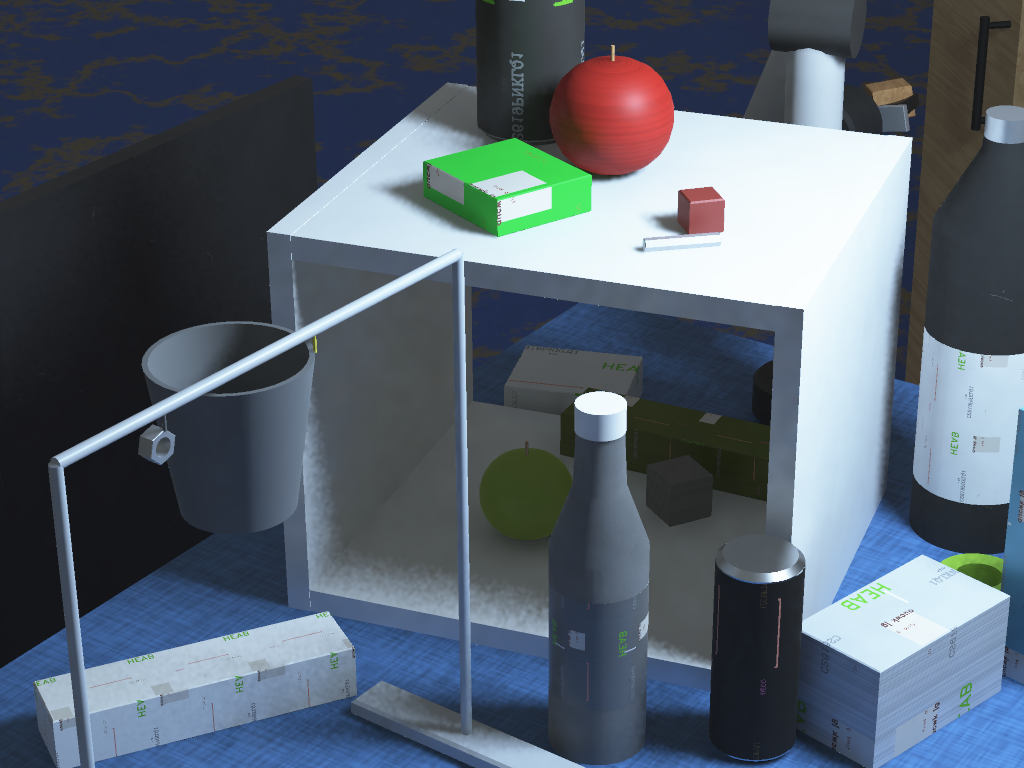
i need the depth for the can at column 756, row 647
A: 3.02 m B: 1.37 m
B
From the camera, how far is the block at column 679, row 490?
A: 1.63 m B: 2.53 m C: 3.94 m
A
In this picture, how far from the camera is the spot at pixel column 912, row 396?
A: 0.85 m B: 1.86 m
B
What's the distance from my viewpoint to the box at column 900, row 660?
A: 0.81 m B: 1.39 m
B
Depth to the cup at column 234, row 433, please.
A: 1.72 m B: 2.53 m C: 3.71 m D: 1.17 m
D
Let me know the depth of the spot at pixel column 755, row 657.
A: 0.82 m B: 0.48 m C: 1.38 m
C
